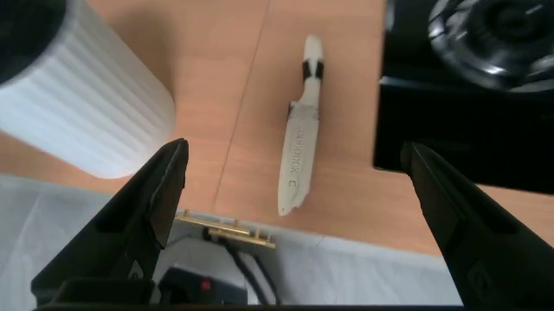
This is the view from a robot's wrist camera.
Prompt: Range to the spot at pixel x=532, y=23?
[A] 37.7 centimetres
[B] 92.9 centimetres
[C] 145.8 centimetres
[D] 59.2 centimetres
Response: A

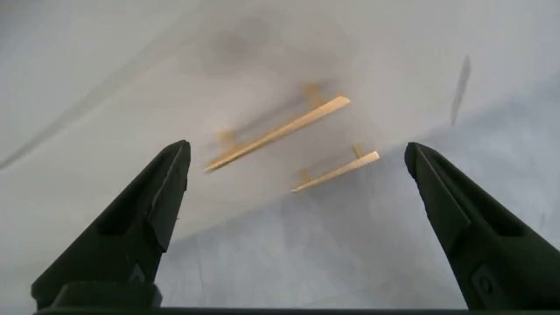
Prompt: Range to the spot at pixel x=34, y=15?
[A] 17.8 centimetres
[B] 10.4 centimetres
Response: A

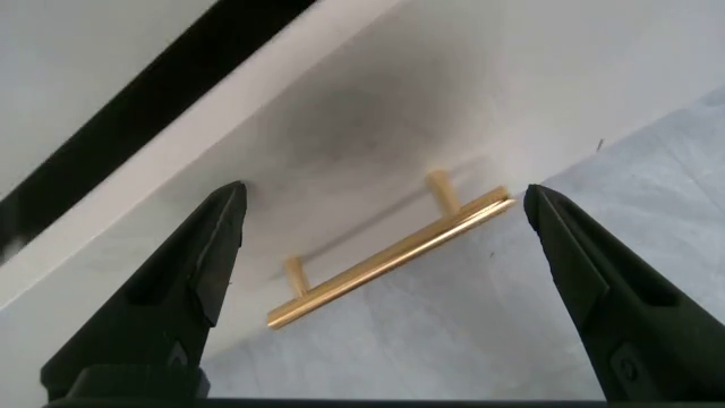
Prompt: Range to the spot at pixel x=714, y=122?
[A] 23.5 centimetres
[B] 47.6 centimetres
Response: B

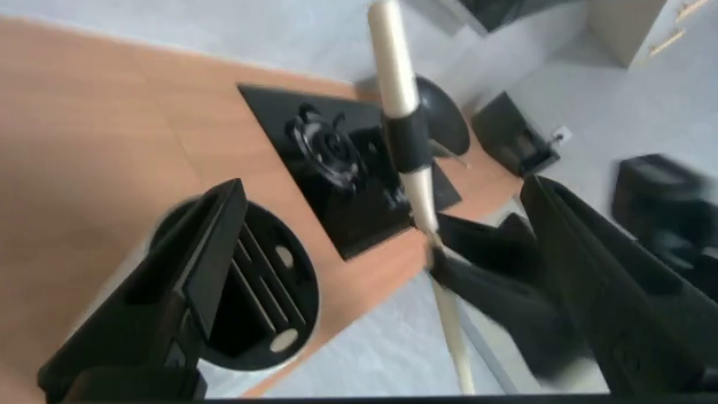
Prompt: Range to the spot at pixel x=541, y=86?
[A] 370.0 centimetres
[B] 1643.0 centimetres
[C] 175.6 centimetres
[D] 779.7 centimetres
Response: C

